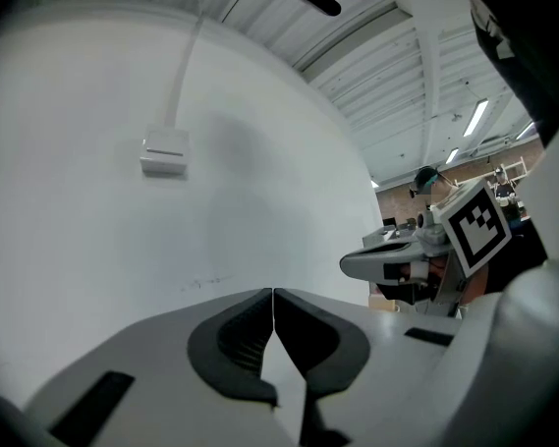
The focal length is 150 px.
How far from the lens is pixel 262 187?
0.393 meters

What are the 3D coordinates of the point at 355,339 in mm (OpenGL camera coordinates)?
(32, -49, -50)

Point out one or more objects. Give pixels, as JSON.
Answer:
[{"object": "cable duct", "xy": [184, 72]}]

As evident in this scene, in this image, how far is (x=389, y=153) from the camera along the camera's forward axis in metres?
2.521

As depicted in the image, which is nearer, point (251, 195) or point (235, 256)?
point (235, 256)

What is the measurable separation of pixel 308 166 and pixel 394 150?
313.1cm

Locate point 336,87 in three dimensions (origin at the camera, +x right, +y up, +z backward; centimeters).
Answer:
(61.8, 140.8, -116.1)

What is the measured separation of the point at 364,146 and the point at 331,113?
1518 millimetres

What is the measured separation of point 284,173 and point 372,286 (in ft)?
2.929

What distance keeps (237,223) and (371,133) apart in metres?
2.640

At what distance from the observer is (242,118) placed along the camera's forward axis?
0.388m

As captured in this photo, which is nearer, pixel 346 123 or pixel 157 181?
pixel 157 181

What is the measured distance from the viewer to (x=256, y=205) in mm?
367

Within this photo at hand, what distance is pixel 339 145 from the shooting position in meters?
1.010

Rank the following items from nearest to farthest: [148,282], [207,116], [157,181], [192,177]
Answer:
[148,282], [157,181], [192,177], [207,116]

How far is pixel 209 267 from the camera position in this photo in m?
0.261

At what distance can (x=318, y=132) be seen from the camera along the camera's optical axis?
784mm

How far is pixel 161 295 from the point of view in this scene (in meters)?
0.192
